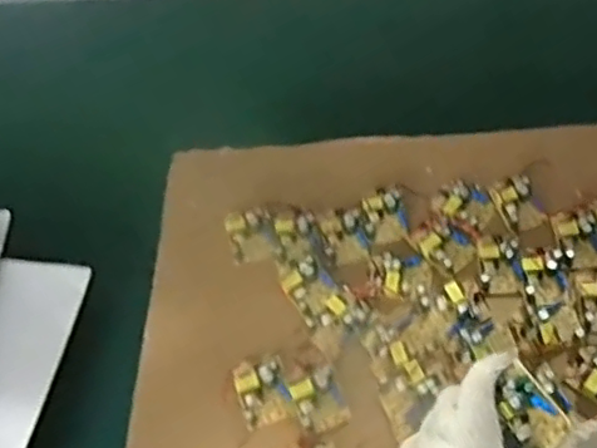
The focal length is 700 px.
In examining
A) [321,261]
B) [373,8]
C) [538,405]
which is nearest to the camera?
[538,405]

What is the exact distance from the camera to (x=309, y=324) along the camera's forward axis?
0.549 meters

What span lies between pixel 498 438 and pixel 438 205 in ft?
0.804

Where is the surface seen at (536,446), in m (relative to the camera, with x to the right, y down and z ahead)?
(0.133, 0.124, 0.379)

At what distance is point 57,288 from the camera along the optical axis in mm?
668

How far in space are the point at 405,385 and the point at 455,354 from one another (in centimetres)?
4.6

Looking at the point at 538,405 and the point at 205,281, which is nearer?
the point at 538,405

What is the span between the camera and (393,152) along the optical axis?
2.056 ft

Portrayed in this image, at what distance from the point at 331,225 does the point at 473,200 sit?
4.85 inches

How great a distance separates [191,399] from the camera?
1.798ft

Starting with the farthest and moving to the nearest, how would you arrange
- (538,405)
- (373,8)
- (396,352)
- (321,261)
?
(373,8)
(321,261)
(396,352)
(538,405)

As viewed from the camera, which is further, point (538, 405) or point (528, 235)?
point (528, 235)

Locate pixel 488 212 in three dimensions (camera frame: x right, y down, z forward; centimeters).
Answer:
(16.2, -0.9, 57.6)

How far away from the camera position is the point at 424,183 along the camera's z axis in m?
0.615

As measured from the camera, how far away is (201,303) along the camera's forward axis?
58.1 centimetres

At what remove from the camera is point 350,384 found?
0.529 meters

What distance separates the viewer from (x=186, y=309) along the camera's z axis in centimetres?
57.8

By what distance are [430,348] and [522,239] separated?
0.127m

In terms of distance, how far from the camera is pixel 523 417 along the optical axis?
38.8 centimetres

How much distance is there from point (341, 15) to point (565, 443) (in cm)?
62.1

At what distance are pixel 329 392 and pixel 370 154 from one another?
21.8cm

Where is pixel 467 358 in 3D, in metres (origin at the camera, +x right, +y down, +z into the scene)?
(0.128, 0.101, 0.519)

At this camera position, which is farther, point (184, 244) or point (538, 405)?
point (184, 244)
